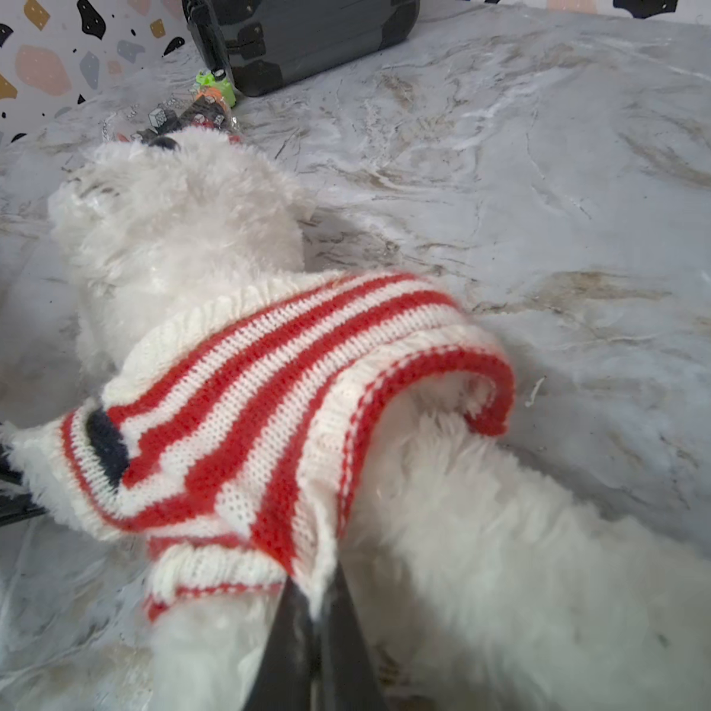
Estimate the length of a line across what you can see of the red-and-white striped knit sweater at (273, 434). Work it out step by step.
Real size ≈ 12.1 cm
Edges: (150, 547), (436, 286)
Apparent size = √((436 − 150)² + (547 − 286)²) = 387 px
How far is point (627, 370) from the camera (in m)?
0.193
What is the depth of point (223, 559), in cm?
10.8
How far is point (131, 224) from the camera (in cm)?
17.1
